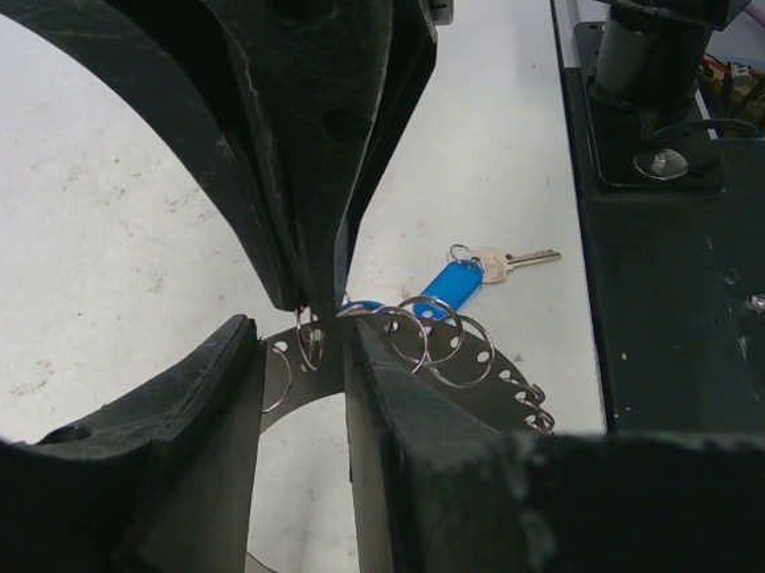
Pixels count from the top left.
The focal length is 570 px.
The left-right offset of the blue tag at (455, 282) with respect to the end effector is 81 mm to the right.
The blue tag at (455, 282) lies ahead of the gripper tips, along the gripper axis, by 114 mm.
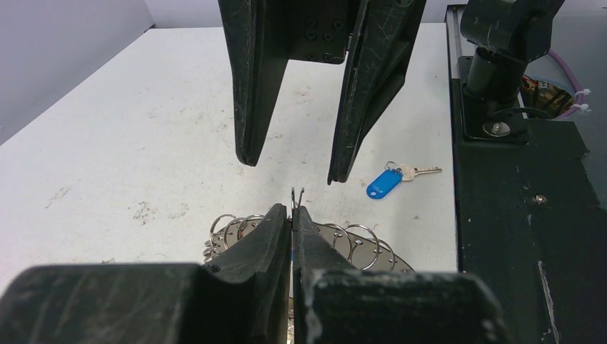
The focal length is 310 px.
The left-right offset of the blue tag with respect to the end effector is 102 mm to the right.
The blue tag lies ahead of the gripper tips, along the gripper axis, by 139 mm.
